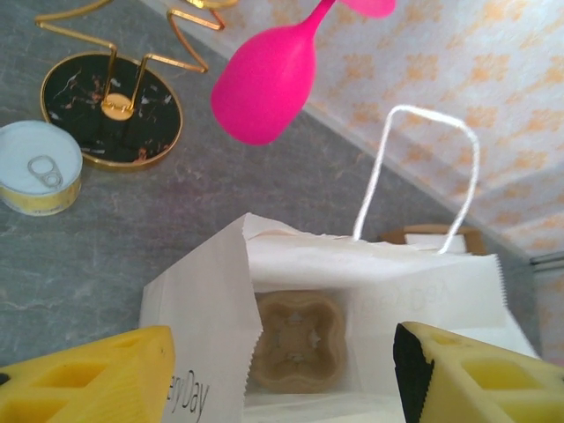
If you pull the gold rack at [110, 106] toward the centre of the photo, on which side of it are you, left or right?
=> right
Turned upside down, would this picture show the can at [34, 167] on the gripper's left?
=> no
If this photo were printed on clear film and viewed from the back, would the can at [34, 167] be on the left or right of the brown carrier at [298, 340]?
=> right
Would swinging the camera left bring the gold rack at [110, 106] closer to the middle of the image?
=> yes
